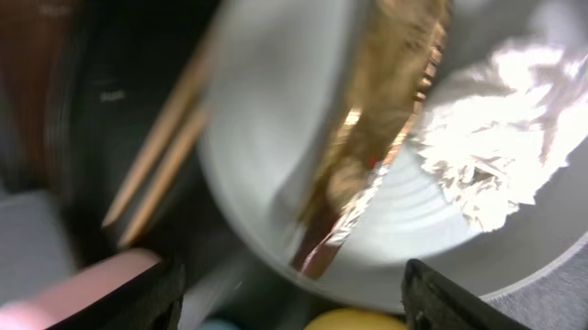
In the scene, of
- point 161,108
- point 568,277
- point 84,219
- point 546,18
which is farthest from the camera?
point 84,219

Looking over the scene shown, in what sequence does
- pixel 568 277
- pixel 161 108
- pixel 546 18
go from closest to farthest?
pixel 546 18 < pixel 568 277 < pixel 161 108

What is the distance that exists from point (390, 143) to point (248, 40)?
87 millimetres

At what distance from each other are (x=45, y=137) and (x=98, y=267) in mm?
105

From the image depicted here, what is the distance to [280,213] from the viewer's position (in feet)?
0.57

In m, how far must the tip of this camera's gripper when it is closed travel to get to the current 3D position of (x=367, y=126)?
0.08

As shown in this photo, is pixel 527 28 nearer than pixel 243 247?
Yes

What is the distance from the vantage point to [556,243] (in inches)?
4.96

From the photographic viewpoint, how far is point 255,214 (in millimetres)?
174

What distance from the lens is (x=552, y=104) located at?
0.12 m

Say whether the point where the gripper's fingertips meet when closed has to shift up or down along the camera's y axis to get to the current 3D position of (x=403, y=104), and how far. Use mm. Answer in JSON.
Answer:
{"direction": "up", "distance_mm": 61}

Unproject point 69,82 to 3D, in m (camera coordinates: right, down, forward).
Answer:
(-0.149, -0.054, 0.198)

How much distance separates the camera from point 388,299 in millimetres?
156

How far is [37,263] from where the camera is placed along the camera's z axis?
0.818 ft

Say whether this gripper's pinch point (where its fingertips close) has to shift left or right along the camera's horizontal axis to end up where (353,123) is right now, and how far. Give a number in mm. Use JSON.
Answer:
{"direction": "right", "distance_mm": 29}

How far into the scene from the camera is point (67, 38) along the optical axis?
0.19 meters

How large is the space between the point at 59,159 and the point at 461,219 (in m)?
0.27

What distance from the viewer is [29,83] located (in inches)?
8.43

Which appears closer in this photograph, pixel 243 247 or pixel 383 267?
pixel 383 267

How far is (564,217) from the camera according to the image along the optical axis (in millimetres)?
124

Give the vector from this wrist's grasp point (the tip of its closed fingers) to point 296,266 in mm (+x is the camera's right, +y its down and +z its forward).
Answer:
(3, 23, 74)

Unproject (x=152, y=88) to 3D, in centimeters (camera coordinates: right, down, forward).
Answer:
(-8.4, -4.6, 17.9)

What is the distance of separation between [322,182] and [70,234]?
0.22 m

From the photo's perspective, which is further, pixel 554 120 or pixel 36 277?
pixel 36 277

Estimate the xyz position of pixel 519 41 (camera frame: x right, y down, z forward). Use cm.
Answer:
(9.0, -4.8, 11.6)

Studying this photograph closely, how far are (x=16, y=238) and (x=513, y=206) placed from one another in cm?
34.1

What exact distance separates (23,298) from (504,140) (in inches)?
13.75
